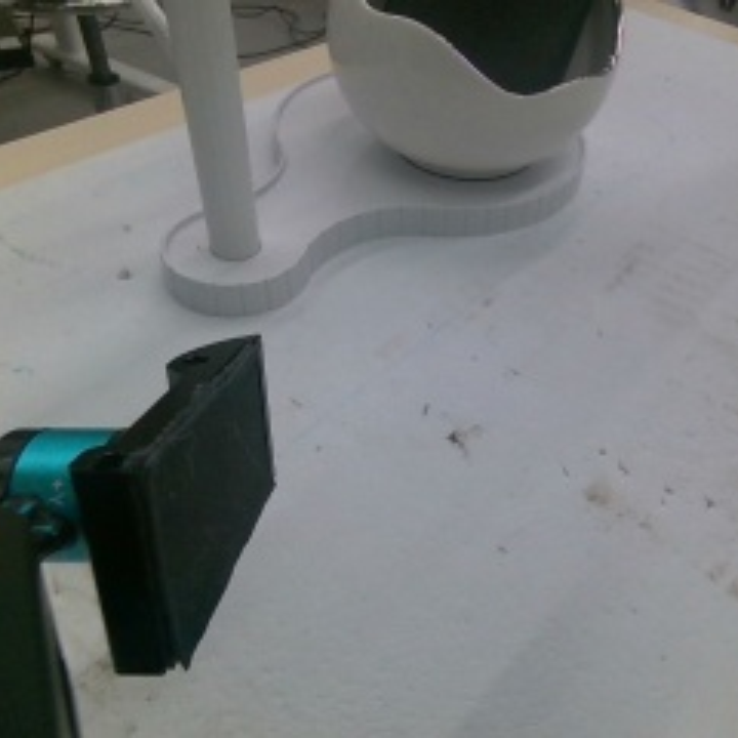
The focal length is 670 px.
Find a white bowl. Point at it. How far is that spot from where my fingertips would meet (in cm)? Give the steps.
Where the fingertips would meet: at (509, 413), depth ≈ 11.4 cm
White bowl: at (478, 124), depth ≈ 28.4 cm
Forward = object depth − fingertip depth = 28.4 − 11.4 = 17.0 cm
Right of the fingertips ≈ 0.1 cm
Down from the fingertips ≈ -11.2 cm
Total distance = √(forward² + right² + down²) = √(17.0² + 0.1² + (-11.2)²) = 20.4 cm
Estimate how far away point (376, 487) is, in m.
0.215
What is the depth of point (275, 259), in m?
0.270
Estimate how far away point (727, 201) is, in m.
0.371
